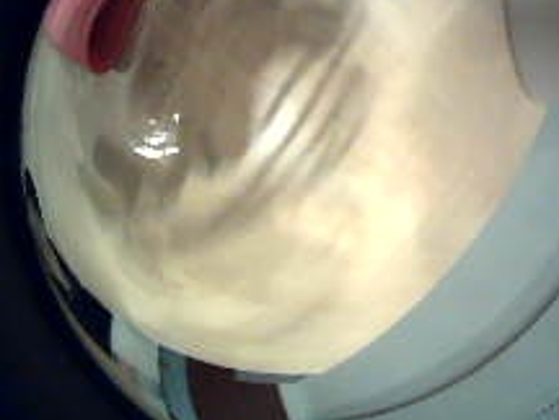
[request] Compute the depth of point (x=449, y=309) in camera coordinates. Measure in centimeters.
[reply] 48.5 centimeters.
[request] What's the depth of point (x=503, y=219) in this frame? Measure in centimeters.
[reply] 34.1 centimeters.
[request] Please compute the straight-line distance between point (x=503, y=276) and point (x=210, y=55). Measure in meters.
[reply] 0.748 meters.
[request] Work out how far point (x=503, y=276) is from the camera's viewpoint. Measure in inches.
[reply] 12.9 inches.
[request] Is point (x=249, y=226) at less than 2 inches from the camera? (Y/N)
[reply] N.
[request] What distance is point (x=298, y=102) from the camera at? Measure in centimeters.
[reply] 8.2 centimeters.
